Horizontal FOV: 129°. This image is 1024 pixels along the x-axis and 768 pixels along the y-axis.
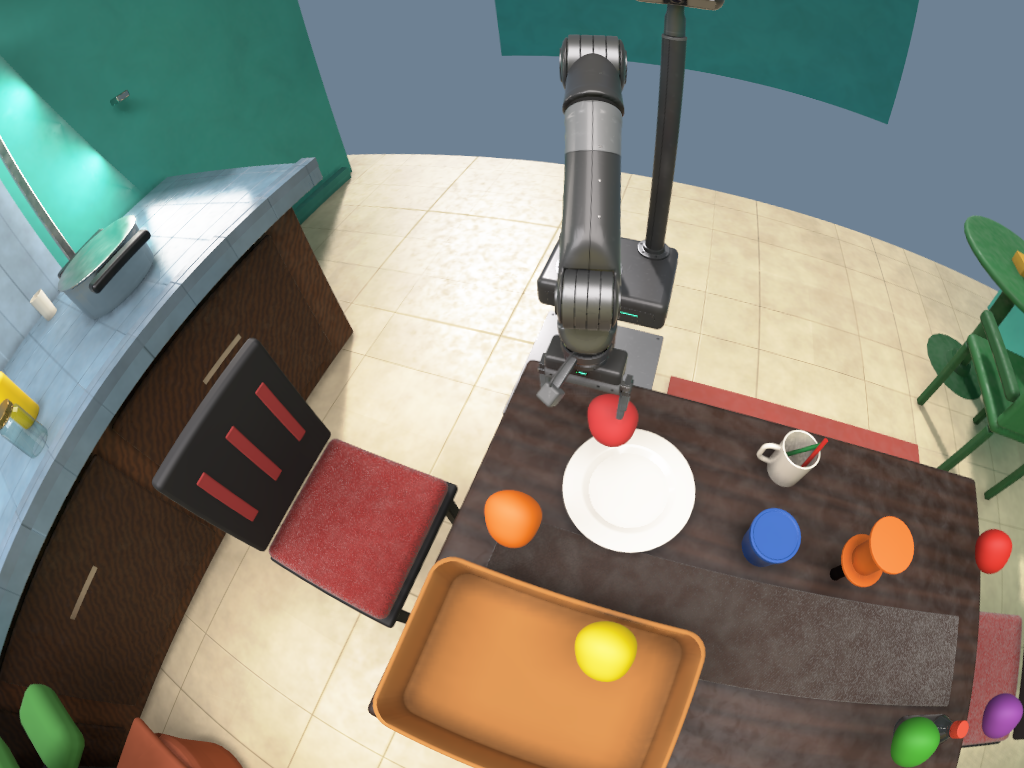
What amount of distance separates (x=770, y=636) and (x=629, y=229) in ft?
7.667

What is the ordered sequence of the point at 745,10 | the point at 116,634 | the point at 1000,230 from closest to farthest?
the point at 116,634 → the point at 1000,230 → the point at 745,10

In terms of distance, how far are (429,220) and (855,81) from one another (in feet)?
17.848

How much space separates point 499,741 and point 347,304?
225.0cm

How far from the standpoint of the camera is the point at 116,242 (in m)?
1.091

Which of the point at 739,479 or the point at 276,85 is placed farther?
the point at 276,85

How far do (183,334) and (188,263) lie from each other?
249mm

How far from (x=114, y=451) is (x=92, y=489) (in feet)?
0.502

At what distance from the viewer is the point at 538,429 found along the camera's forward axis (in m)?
0.951

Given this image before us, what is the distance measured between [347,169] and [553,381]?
3473mm

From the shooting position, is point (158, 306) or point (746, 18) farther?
point (746, 18)

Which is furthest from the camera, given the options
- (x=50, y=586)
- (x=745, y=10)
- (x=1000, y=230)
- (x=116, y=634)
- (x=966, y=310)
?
(x=745, y=10)

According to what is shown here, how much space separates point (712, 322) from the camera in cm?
205.3

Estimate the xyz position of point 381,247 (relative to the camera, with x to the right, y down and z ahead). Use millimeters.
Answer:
(-808, -845, 2659)

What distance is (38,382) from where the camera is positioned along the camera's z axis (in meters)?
1.021

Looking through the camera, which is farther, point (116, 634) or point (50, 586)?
point (116, 634)

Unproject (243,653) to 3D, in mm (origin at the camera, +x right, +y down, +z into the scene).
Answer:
(-1048, 1052, 1345)

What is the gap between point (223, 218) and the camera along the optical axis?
1.363m

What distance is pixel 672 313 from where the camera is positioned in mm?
2108

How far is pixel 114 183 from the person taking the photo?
159.2 centimetres

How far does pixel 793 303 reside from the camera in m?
2.080

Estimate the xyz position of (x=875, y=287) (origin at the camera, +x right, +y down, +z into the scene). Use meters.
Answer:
(2.203, -0.585, 2.104)

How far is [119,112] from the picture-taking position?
1443mm
